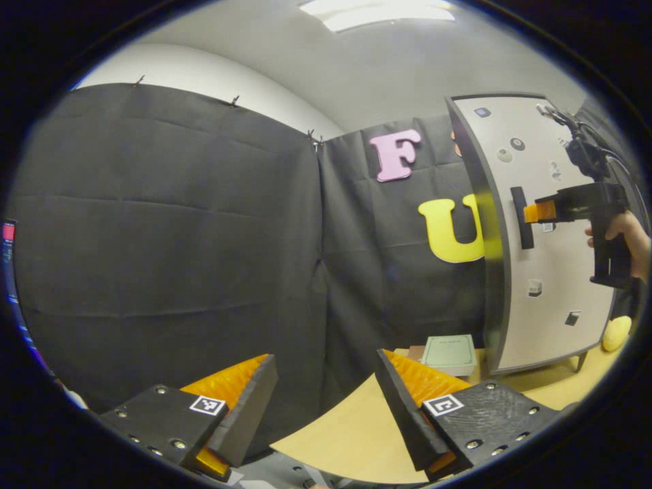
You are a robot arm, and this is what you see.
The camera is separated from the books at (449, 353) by 21.8 in.
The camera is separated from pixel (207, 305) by 30.3 in.
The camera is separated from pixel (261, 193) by 41.2 in.
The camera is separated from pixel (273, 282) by 41.2 in.
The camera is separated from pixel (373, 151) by 39.8 in.
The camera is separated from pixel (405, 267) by 35.3 in.
